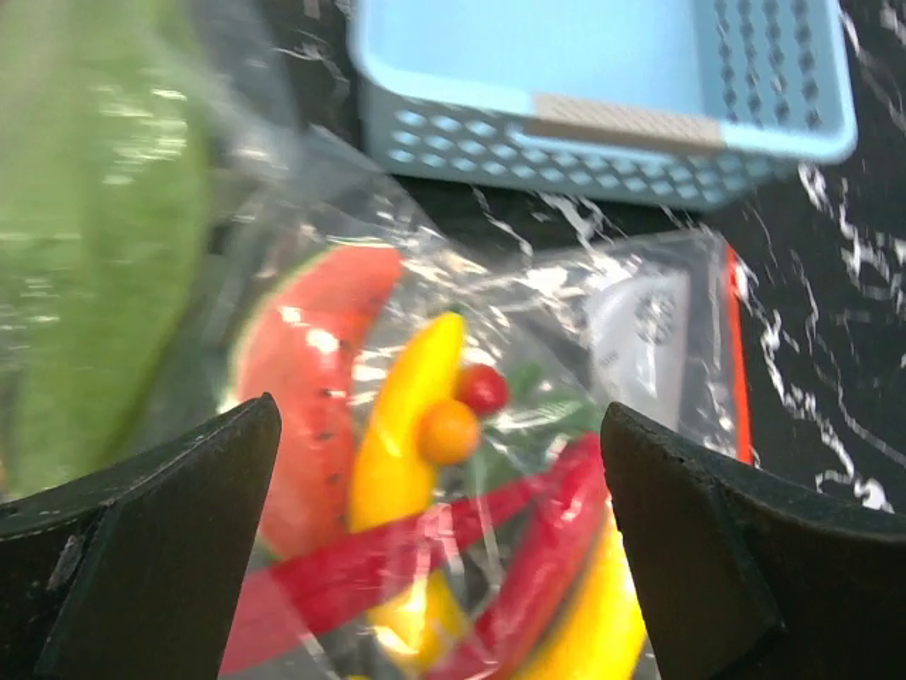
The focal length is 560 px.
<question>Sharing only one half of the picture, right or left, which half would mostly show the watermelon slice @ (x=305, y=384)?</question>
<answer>Left</answer>
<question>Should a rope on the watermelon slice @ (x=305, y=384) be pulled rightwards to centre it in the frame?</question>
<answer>Yes</answer>
